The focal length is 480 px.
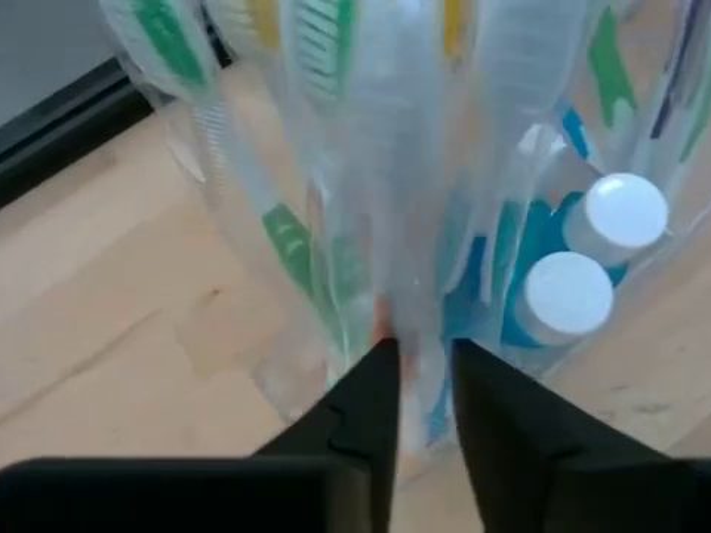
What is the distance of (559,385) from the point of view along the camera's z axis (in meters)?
0.20

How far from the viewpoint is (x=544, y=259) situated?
124 mm

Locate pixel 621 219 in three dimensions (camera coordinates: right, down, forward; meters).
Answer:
(0.071, -0.013, 0.125)

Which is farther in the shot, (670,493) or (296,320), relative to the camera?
(296,320)

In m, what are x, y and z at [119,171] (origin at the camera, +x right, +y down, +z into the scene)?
(-0.135, -0.055, 0.280)

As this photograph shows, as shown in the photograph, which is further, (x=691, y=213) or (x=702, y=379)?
(x=691, y=213)

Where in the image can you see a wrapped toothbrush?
[411, 282]

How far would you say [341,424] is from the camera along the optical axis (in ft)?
0.22

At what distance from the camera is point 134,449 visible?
0.23 m

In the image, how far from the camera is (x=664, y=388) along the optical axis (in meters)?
0.20

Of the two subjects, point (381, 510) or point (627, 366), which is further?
point (627, 366)

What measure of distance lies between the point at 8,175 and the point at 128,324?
0.391 feet

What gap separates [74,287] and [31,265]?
32 mm

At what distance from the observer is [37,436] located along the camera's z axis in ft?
0.78

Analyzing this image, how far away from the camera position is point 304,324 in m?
0.23

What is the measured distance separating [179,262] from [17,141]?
12.4 centimetres

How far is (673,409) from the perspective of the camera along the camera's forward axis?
191 mm

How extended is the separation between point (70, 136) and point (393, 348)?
0.875 feet
